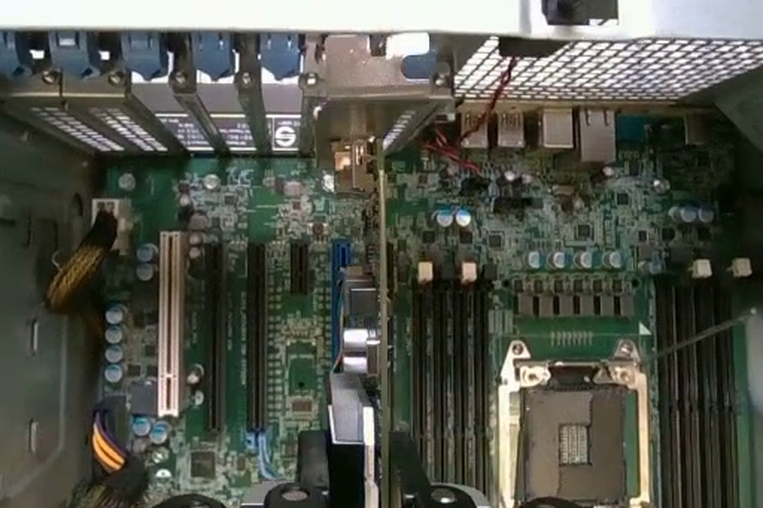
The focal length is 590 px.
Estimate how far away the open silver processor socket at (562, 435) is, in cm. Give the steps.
Actual size ≈ 7.6 cm
Opposite edges: (498, 435), (647, 435)
Apparent size = 647 - 498 = 149 px
Distance = focal length · actual size / apparent size = 590 · 7.6 / 149 = 30.1 cm
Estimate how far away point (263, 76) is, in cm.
18.3
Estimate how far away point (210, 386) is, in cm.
27.9
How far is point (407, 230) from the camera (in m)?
0.29
